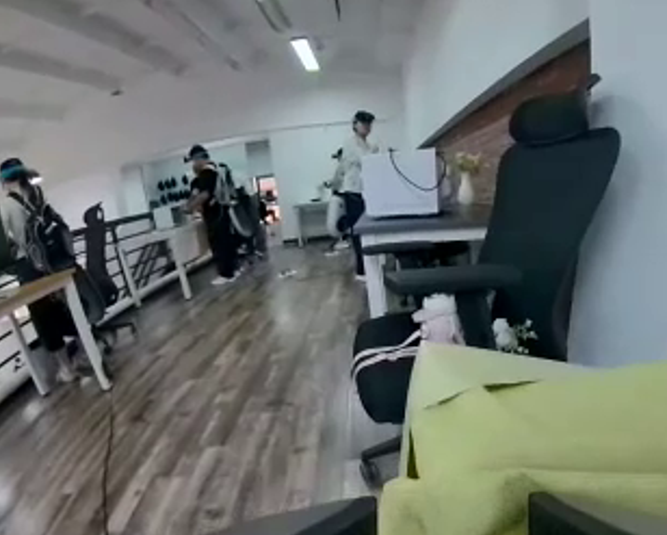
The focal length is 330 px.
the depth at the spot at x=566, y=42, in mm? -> 895mm
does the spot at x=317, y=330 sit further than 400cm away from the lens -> no
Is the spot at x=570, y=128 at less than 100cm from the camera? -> yes
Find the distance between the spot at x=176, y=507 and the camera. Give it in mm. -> 997mm
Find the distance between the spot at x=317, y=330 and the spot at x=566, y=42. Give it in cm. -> 212.0cm
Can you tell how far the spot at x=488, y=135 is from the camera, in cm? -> 202.3cm
